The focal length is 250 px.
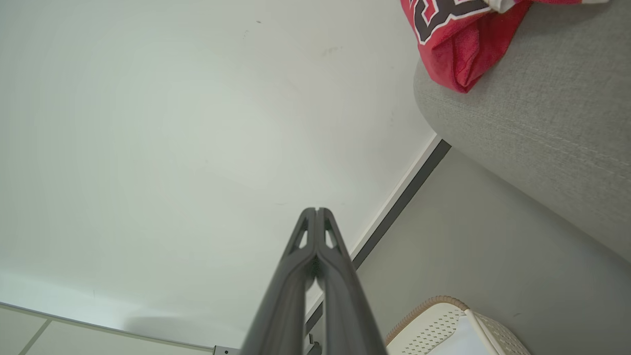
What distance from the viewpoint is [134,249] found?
0.781 metres

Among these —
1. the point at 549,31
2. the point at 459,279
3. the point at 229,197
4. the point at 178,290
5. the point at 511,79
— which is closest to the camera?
the point at 549,31

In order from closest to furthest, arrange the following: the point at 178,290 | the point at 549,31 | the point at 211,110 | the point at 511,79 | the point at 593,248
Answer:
the point at 549,31
the point at 511,79
the point at 593,248
the point at 211,110
the point at 178,290

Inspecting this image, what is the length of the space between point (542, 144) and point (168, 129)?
0.710m

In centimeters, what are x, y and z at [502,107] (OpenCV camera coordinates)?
(17.0, -6.4, 22.6)

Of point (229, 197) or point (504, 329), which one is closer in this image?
point (504, 329)

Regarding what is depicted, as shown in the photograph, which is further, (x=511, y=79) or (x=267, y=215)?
(x=267, y=215)

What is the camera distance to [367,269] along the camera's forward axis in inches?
33.98

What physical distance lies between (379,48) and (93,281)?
3.782 ft

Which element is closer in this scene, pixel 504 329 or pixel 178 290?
pixel 504 329

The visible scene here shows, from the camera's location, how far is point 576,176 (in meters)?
0.169

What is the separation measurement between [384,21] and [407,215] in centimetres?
53.5

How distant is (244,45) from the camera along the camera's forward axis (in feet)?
1.879

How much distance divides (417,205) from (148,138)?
0.775 m

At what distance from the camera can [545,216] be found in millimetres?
437

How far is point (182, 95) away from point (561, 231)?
819mm

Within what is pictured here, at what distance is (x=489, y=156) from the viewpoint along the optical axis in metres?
0.273

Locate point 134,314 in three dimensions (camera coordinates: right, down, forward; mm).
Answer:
(-700, 526, 906)

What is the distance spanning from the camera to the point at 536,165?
0.205 m

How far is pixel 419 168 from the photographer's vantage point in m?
0.722

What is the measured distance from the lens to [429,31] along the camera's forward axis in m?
0.228

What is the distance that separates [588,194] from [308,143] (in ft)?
1.852

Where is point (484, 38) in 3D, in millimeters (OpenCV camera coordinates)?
(146, -121, 218)
